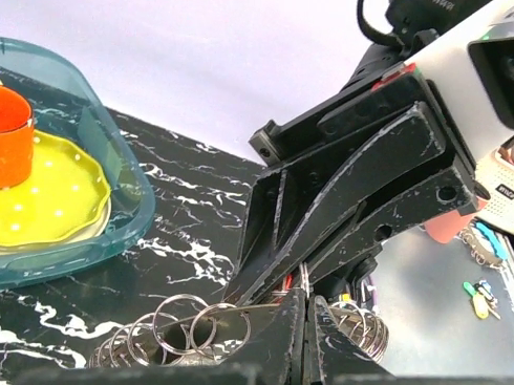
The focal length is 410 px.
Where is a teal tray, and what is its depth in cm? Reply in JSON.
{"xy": [68, 110], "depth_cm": 59.6}
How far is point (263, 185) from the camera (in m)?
0.214
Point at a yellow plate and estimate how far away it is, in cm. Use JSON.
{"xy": [64, 196], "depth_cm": 49.9}
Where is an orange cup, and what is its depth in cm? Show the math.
Pixel: (8, 157)
Opposite edges: (5, 87), (5, 187)
Apparent span = 187 - 87 = 100 px
True span ~ 11.0 cm
Depth = focal length * true span / apparent span = 410 * 11.0 / 100 = 45.1 cm
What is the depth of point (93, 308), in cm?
45.1
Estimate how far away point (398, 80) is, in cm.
16.1
